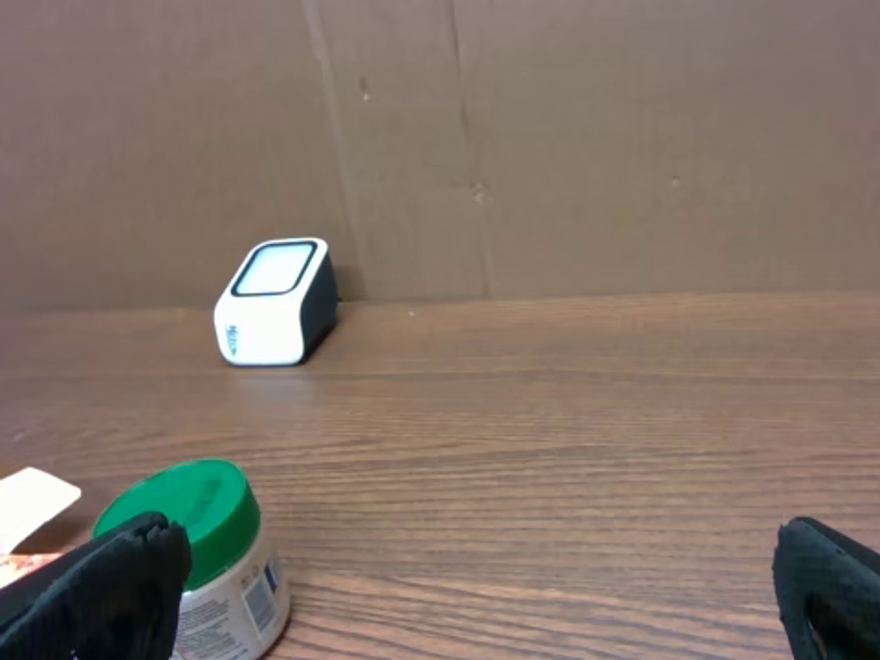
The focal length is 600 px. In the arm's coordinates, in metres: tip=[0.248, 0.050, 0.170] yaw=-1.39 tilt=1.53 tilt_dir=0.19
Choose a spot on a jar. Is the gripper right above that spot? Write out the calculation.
Jar: pixel (233, 605)
Where the gripper would land: below the image
Offset right in the image ~ -0.133 m
Offset up in the image ~ 0.109 m
Image right, in the arm's axes = (cos(yaw), sin(yaw)) = (cos(-1.39), sin(-1.39)) = (0.180, -0.984)
Image up, in the arm's axes = (-sin(yaw), cos(yaw)) = (0.984, 0.180)
Move = offset right * image right + offset up * image up = -0.133 * (0.180, -0.984) + 0.109 * (0.984, 0.180) = (0.083, 0.150) m
Target = tip + move = (0.248, 0.050) + (0.083, 0.150) = (0.331, 0.200) m
Distance to move = sqrt(0.083**2 + 0.150**2) = 0.171 m
Lined up (within 0.02 m)? 0.171 >= 0.02, so no
